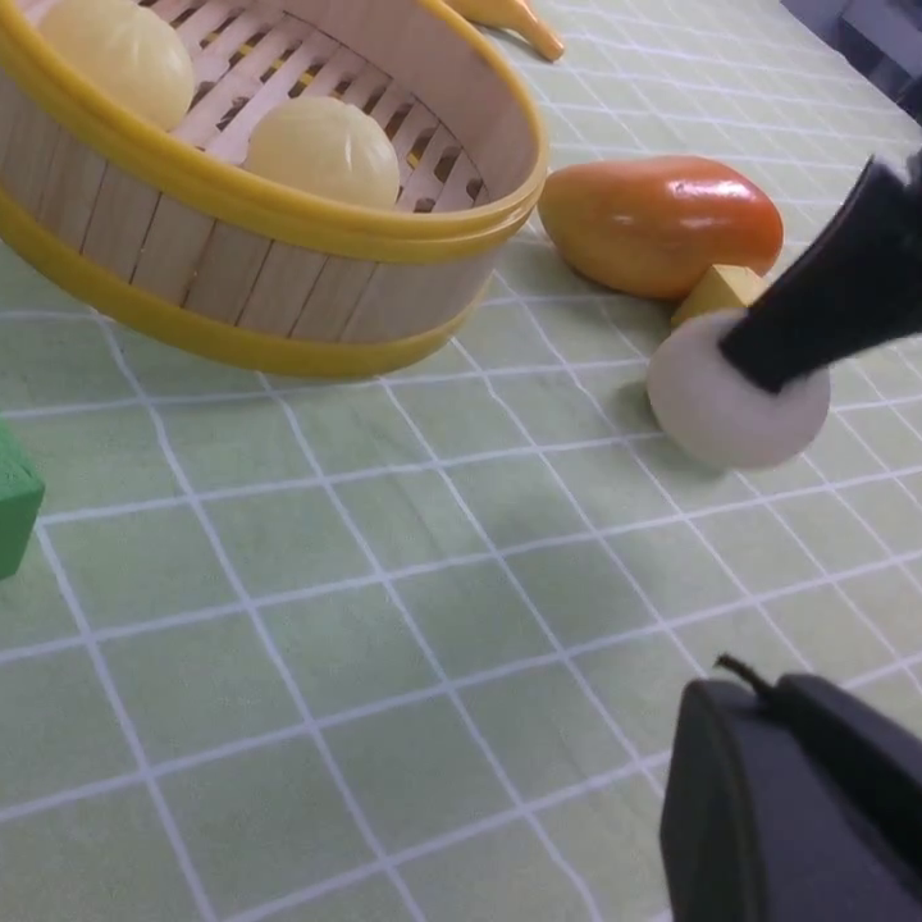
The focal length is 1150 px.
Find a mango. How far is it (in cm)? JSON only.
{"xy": [662, 224], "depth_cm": 50.8}
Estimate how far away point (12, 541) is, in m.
0.294
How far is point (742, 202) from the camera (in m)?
0.523
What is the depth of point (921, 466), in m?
0.579
